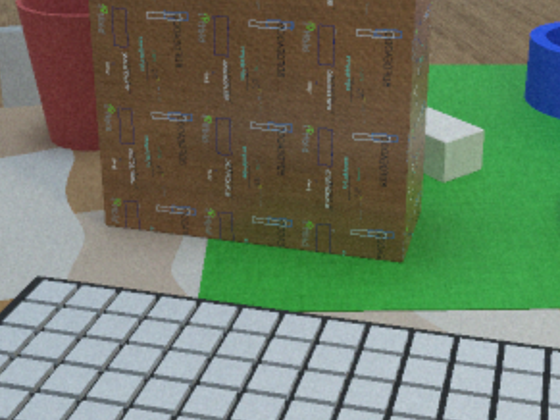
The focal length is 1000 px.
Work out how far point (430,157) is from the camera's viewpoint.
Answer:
59.6 cm
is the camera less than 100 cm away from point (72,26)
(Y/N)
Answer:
Y
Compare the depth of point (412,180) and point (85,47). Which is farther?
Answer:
point (85,47)
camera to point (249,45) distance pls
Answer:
47.9 cm
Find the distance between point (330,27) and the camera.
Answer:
46.4 cm
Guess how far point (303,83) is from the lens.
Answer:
48.0 cm
